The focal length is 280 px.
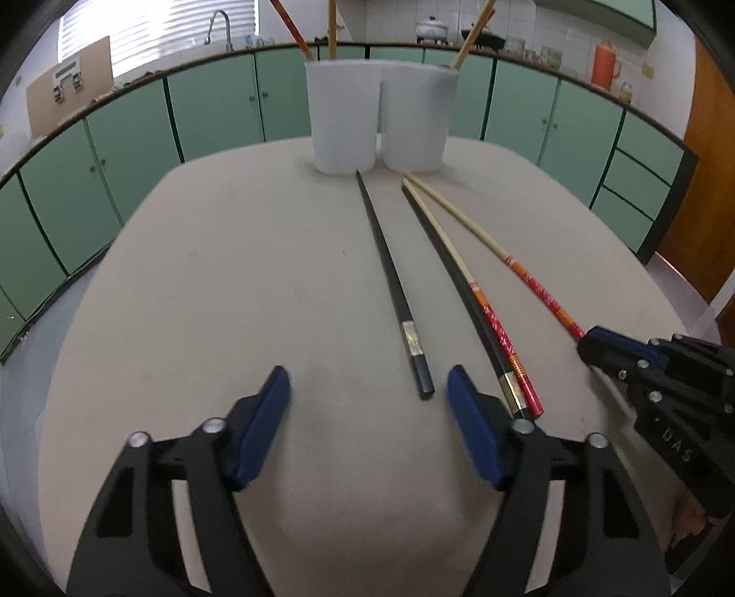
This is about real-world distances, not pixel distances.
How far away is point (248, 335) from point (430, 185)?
0.721 ft

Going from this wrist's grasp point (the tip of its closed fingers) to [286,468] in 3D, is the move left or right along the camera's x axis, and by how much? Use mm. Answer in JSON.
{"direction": "left", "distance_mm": 33}

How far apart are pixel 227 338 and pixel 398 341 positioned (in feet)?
0.300

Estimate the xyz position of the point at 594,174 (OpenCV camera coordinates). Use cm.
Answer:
(115.4, -65.5, 99.1)

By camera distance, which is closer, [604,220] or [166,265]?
[166,265]

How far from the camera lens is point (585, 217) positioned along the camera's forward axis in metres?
0.249

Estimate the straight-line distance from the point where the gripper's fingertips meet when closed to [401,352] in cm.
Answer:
1.9

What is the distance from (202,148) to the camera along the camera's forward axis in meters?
1.120

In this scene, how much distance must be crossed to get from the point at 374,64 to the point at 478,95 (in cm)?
151.4

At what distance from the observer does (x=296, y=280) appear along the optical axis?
16.8 centimetres

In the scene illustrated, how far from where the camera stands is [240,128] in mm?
1201

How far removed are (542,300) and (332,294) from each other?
13.4 centimetres

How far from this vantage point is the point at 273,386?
0.326 feet

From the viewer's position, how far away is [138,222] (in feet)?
0.753

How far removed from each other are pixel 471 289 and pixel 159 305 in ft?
0.666

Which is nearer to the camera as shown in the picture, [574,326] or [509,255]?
[574,326]

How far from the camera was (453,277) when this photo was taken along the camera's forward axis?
0.170 meters

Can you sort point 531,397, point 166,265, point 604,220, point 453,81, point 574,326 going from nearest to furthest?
point 531,397 < point 574,326 < point 166,265 < point 453,81 < point 604,220

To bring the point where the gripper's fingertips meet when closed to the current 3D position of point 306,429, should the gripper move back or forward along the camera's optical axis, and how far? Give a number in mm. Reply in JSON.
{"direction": "back", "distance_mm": 21}

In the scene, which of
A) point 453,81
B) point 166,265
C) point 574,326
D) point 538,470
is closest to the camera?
point 538,470

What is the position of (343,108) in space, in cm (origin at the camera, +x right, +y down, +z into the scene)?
(-2.4, -17.9, 21.6)

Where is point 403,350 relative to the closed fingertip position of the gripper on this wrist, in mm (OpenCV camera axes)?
(17, -11, 6)

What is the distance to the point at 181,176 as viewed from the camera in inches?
11.90

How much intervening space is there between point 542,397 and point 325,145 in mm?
272

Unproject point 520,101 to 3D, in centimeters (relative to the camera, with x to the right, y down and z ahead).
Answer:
(79.4, -105.2, 104.7)

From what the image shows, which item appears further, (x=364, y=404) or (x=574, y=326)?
(x=574, y=326)

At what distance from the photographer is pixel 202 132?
1063mm
